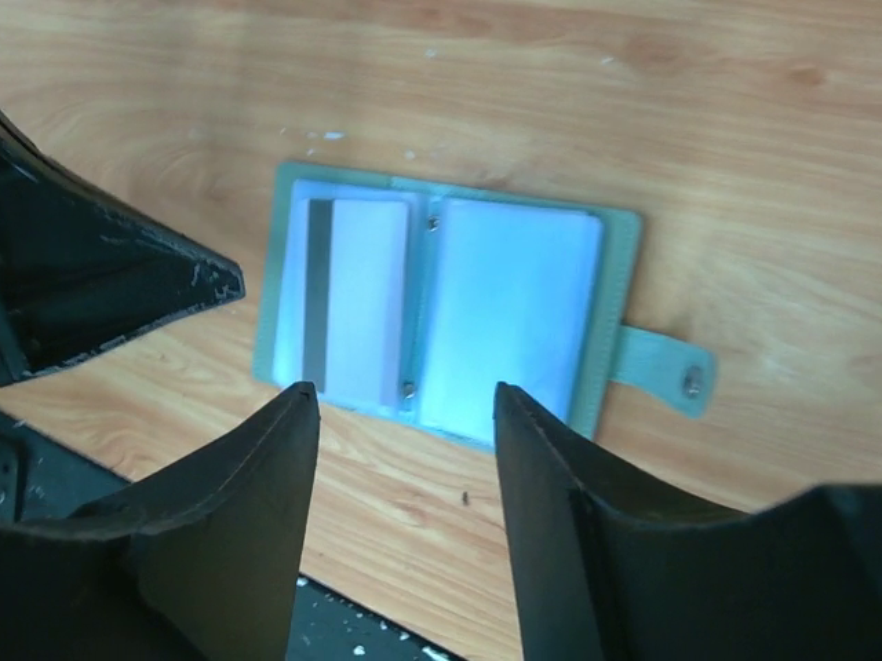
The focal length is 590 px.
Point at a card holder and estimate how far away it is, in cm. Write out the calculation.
Position in the image: (447, 288)
Opposite edges: (264, 285), (707, 351)
Span in the image = √((707 − 264)² + (351 − 285)²) = 448 px
Actual span ≈ 19.1 cm
Depth = focal length × actual span ÷ span in the image = 590 × 19.1 ÷ 448 = 25.2 cm
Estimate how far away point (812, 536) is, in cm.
3.6
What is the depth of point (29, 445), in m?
0.372
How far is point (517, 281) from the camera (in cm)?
22.2
